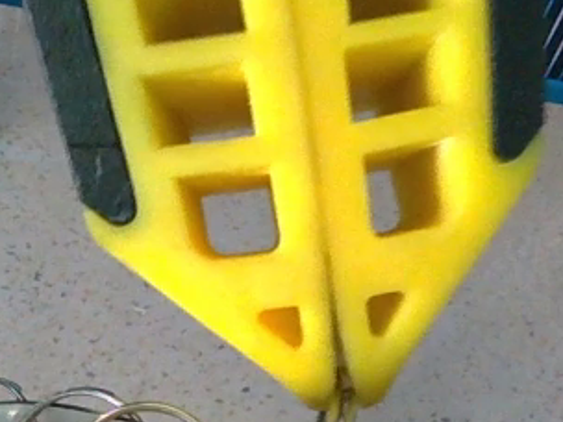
In the actual world, the surface at 406,260 is how far from the surface at 193,82? Tell me briefly.
Answer: They're about 3.1 centimeters apart.
Compute the depth of the surface at 193,82 in camera coordinates. Tell me briefly.
Answer: Around 7.6 centimeters.
I need to know which is nearer the camera, the surface at 517,319 or the surface at 486,123. Tell me briefly.
Answer: The surface at 486,123 sits closer.
How far is the surface at 43,49 away from the surface at 443,345? Tell me briefly.
Answer: 37.4 centimeters or so.
Give me the depth of the surface at 463,210. Tell me briefly.
Answer: It's roughly 8.1 centimeters from the lens.
Between the surface at 463,210 and the surface at 517,319, how far is it? Tell me briefly.
Answer: That's roughly 39.7 centimeters.
Range to the surface at 43,49? Tell me briefly.
Answer: The surface at 43,49 sits about 7.1 centimeters away.
